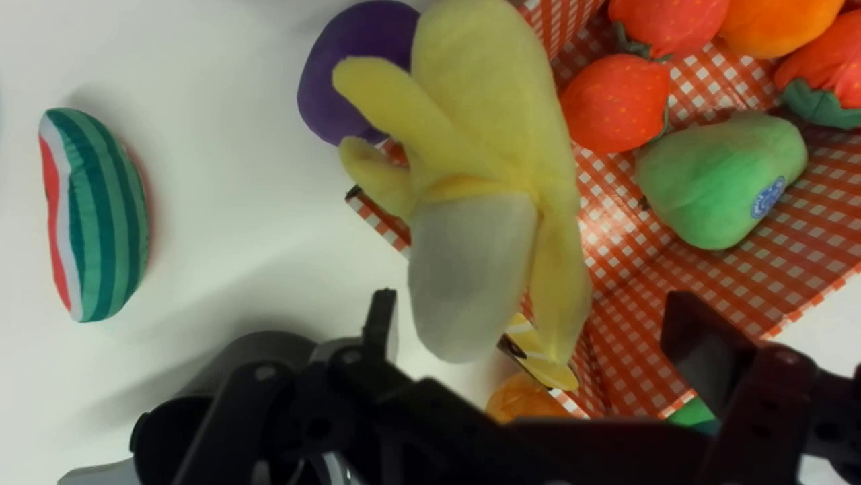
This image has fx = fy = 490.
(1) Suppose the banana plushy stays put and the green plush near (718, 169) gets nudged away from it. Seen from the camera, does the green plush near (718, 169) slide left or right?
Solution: right
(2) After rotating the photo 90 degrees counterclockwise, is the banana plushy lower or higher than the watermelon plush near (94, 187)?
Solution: higher
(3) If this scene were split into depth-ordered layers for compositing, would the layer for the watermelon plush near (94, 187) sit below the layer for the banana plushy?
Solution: yes
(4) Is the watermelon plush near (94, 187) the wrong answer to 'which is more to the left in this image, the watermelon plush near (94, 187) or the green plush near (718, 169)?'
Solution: no
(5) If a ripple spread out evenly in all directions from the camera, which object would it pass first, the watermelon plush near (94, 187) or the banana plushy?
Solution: the banana plushy
